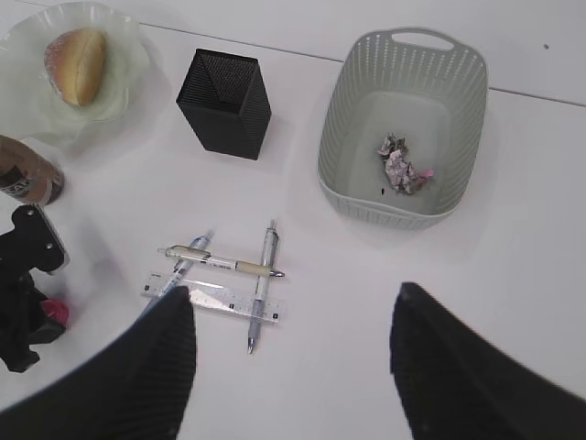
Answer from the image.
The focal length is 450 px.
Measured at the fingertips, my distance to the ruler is 40 cm.
